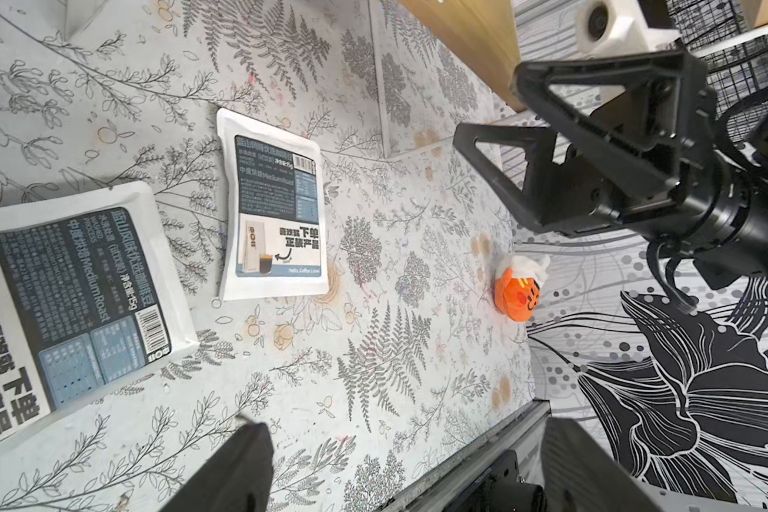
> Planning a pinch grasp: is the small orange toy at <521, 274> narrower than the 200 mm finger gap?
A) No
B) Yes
B
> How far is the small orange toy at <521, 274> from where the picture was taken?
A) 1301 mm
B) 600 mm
B
